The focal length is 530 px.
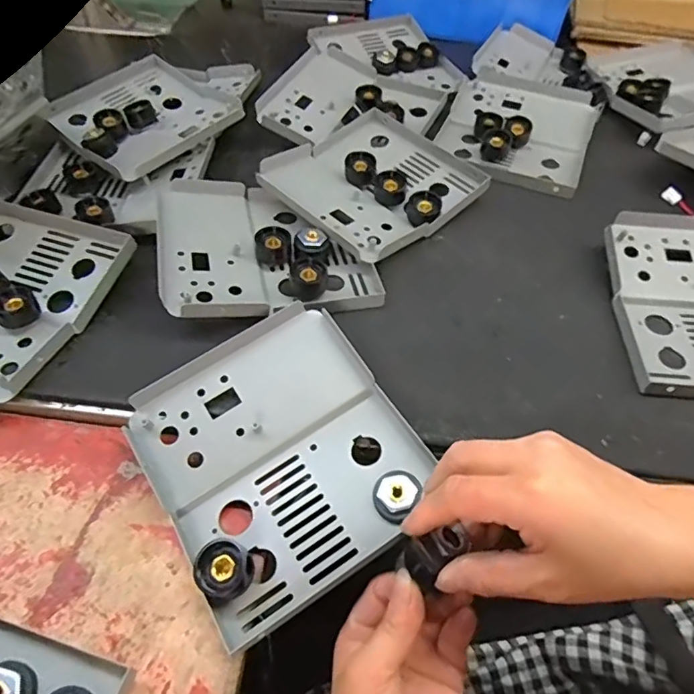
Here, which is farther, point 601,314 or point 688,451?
point 601,314

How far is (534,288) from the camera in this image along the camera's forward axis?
45.8 centimetres

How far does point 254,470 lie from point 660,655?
329 mm

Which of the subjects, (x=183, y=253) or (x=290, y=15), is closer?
(x=183, y=253)

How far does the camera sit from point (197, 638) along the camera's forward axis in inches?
11.83

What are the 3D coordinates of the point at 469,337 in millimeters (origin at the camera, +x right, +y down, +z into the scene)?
(95, -8, 415)

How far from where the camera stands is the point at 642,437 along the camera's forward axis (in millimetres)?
365

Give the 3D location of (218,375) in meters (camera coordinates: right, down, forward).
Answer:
(-0.089, 0.020, 0.372)

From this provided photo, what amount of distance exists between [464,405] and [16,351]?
1.093ft

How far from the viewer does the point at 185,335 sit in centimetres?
41.4

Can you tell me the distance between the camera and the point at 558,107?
24.66 inches

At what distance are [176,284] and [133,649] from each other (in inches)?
9.68

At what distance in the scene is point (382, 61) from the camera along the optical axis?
0.703m

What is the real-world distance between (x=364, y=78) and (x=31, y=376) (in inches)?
19.53

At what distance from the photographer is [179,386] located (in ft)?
1.212

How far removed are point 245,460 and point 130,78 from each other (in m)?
0.522

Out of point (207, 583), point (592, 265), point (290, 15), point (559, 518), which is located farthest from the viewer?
point (290, 15)

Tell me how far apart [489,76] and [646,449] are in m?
0.500

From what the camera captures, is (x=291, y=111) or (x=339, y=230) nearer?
(x=339, y=230)

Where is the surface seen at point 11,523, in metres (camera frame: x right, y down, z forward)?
(-0.211, 0.111, 0.336)

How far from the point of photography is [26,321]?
410mm

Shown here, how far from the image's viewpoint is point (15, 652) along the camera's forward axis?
0.276m

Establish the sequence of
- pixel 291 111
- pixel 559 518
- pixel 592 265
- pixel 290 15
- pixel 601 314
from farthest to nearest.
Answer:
pixel 290 15 → pixel 291 111 → pixel 592 265 → pixel 601 314 → pixel 559 518
